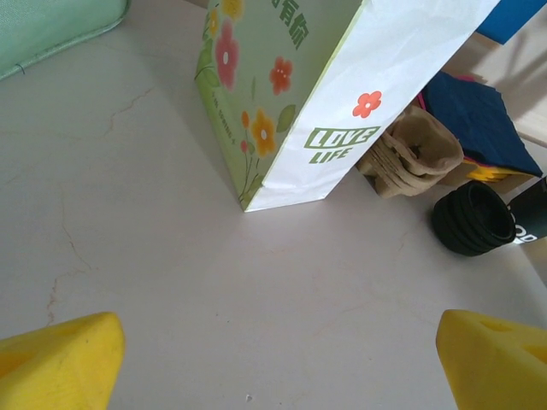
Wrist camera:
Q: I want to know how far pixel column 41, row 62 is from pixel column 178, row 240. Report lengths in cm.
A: 25.6 centimetres
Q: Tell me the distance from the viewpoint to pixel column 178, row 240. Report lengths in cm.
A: 32.1 centimetres
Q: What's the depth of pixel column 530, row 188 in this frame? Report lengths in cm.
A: 48.8 centimetres
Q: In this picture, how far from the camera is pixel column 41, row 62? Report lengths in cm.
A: 36.6 centimetres
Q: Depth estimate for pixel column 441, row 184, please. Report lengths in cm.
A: 52.5 centimetres
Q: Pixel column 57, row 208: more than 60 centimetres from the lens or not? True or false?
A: false
